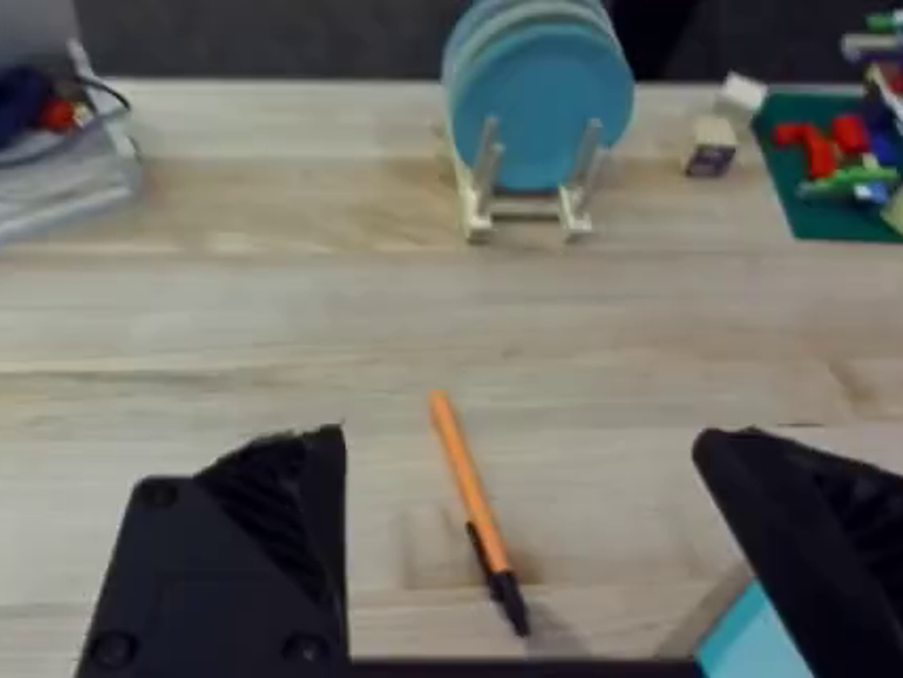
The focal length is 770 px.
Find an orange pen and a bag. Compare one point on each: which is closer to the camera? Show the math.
Orange pen: pixel (475, 509), depth ~ 41.4 cm
Bag: pixel (747, 662), depth ~ 34.0 cm
Compare the depths: 34.0 < 41.4
Closer: bag
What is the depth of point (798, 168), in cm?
57.2
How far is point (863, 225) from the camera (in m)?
0.545
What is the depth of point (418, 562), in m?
0.405
